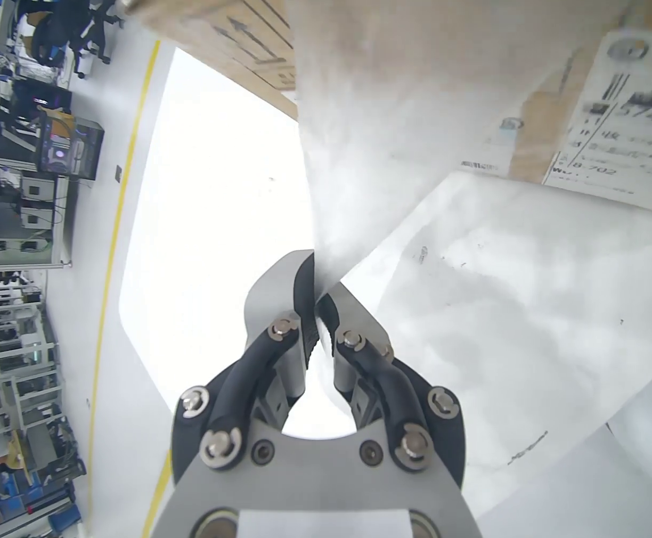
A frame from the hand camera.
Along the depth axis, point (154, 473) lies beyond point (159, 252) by four feet.
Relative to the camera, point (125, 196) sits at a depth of six feet.
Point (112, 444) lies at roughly seven feet from the camera.
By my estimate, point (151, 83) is five feet from the camera.
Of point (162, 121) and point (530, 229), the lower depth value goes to point (530, 229).
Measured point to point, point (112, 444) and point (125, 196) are eight feet apart.
